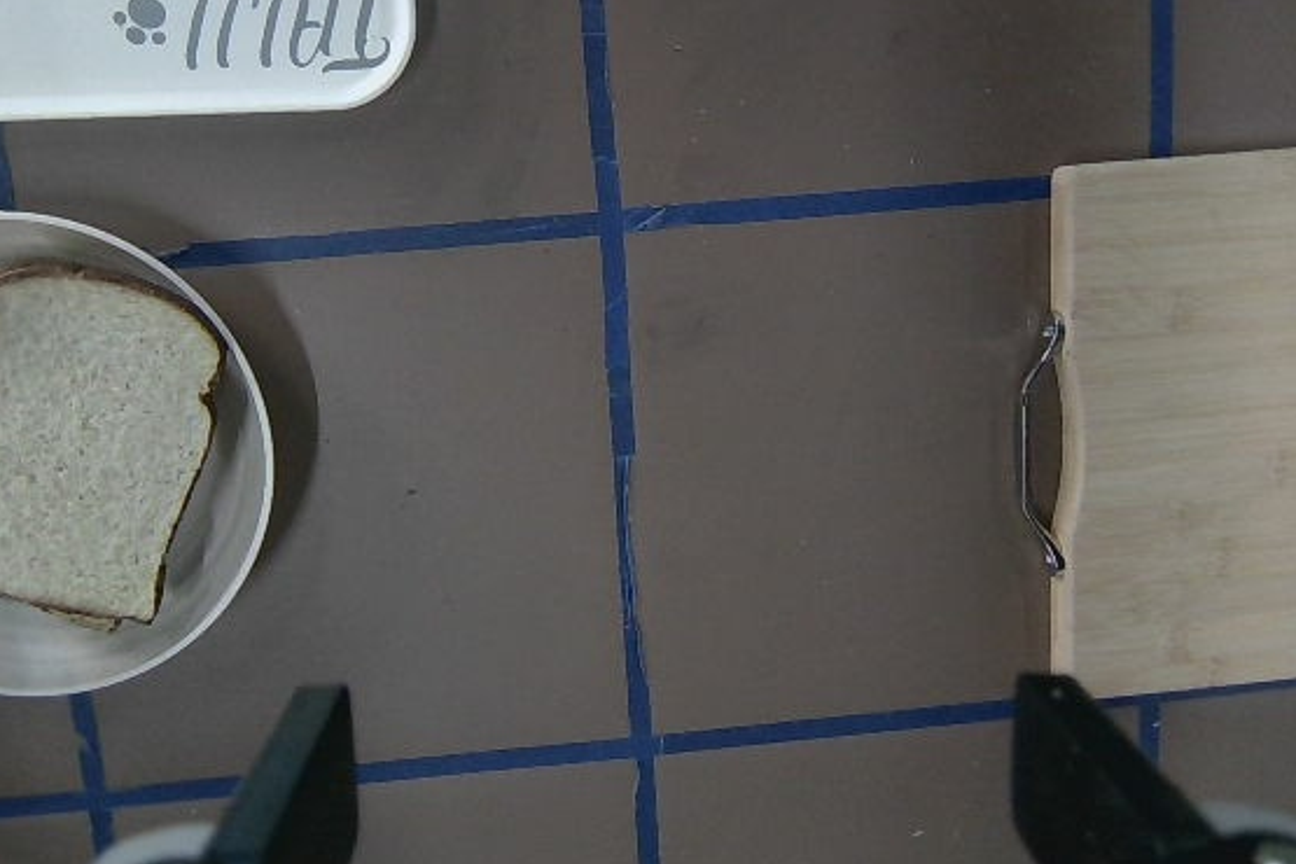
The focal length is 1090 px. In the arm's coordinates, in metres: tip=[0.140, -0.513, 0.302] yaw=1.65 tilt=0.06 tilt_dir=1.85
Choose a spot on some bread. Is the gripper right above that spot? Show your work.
Bread: at (54, 451)
Spot straight below the gripper: (585, 379)
Error right in the picture ≈ -0.206 m
Error up in the picture ≈ -0.015 m
Picture right, in the arm's axes = (cos(yaw), sin(yaw)) = (cos(1.65), sin(1.65)) = (-0.079, 0.997)
Picture up, in the arm's axes = (-sin(yaw), cos(yaw)) = (-0.997, -0.079)
Move = error right × picture right + error up × picture up = -0.206 × (-0.079, 0.997) + (-0.015) × (-0.997, -0.079) = (0.031, -0.204) m
New position = tip + move = (0.140, -0.513) + (0.031, -0.204) = (0.171, -0.717) m
Length of the move = √(0.031² + (-0.204)²) = 0.206 m
Lined up (within 0.02 m)? 0.206 ≥ 0.02, so no
